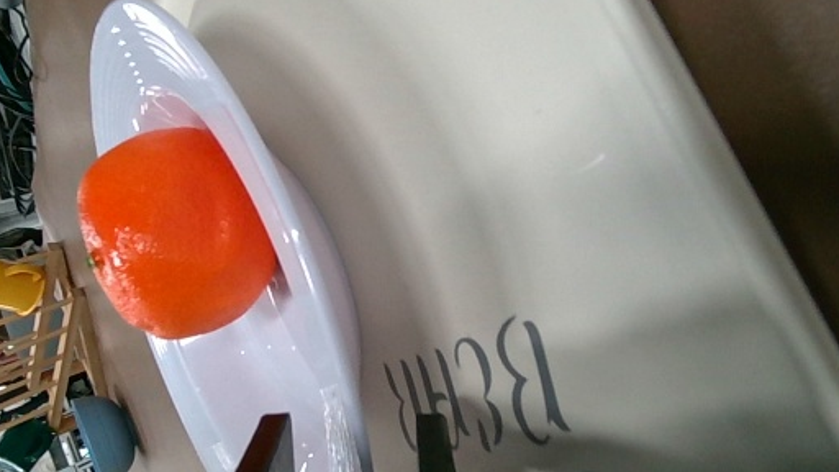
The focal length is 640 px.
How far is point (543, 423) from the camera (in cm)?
14.8
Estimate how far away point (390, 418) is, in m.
0.211
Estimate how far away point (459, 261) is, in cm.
15.6
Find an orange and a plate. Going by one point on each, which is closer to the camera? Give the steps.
Orange: at (181, 249), depth ~ 20.4 cm
Plate: at (285, 356), depth ~ 26.2 cm
Depths: 20.4 < 26.2
Closer: orange
